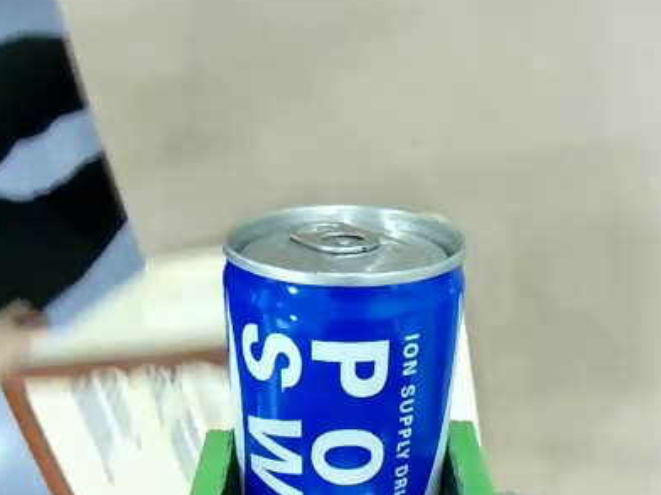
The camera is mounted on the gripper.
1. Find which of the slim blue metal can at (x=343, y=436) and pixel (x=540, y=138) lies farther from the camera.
The more distant is pixel (x=540, y=138).
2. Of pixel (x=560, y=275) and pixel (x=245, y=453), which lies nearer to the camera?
Pixel (x=245, y=453), I think.
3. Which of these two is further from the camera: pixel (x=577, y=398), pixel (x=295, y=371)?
Probably pixel (x=577, y=398).
